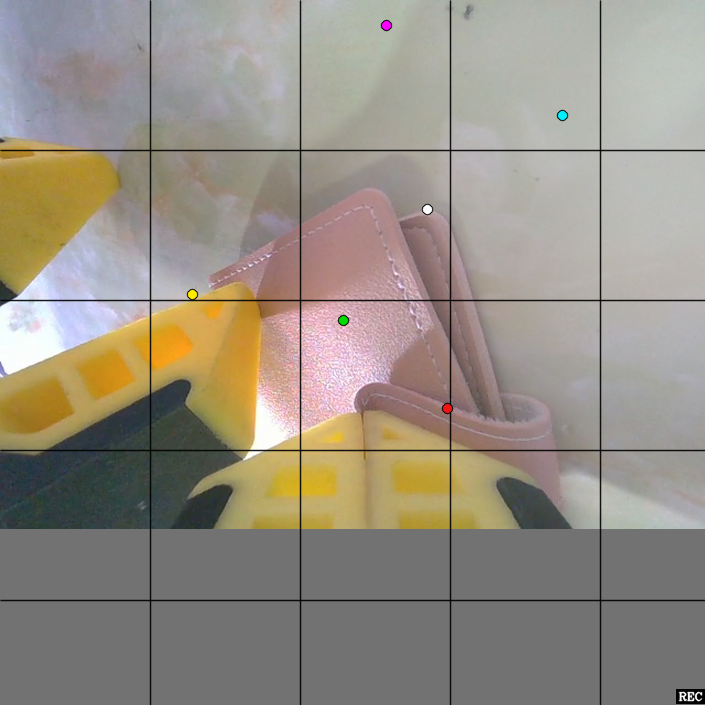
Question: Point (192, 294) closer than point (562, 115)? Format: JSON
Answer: {"value": false}

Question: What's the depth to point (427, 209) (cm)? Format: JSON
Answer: {"value_cm": 8.8}

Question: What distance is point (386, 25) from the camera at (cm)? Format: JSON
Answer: {"value_cm": 8.1}

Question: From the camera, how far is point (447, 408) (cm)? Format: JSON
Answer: {"value_cm": 8.7}

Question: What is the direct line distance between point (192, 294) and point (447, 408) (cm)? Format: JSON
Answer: {"value_cm": 11.1}

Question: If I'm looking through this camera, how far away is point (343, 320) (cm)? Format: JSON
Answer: {"value_cm": 10.1}

